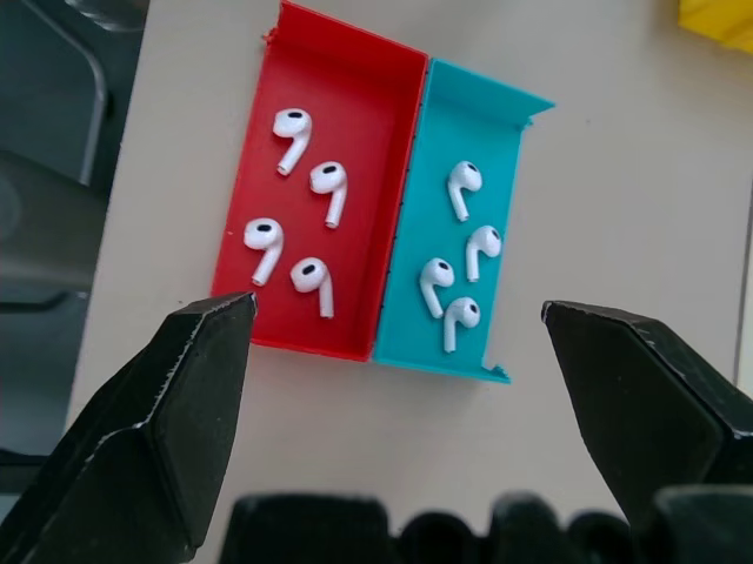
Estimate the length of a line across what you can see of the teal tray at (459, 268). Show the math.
True size: about 15.0 cm
Edges: (440, 371), (494, 82)
Size in pixels = sqrt((494 - 440)^2 + (371 - 82)^2) = 294 px
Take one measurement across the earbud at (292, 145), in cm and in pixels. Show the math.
True size: about 2.8 cm
Edges: (292, 108), (292, 168)
Size in pixels = 168 - 108 = 60 px
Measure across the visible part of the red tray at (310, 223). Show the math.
True size: about 15.0 cm
Edges: (286, 346), (350, 26)
Size in pixels = sqrt((350 - 286)^2 + (346 - 26)^2) = 326 px
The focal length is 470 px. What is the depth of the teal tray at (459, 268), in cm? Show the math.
Distance from the camera = focal length * true size / size in pixels = 470 * 15.0 / 294 = 24.0 cm
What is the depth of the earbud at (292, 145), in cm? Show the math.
Distance from the camera = focal length * true size / size in pixels = 470 * 2.8 / 60 = 21.9 cm
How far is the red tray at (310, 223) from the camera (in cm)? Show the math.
Distance from the camera = focal length * true size / size in pixels = 470 * 15.0 / 326 = 21.6 cm
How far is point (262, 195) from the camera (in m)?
0.224
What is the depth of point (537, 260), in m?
0.268
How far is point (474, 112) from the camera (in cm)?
25.7
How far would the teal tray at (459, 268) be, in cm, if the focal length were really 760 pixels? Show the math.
Distance from the camera = focal length * true size / size in pixels = 760 * 15.0 / 294 = 38.8 cm
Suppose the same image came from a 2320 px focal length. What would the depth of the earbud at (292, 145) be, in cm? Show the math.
Distance from the camera = focal length * true size / size in pixels = 2320 * 2.8 / 60 = 108.3 cm
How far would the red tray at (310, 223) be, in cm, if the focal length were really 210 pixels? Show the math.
Distance from the camera = focal length * true size / size in pixels = 210 * 15.0 / 326 = 9.7 cm
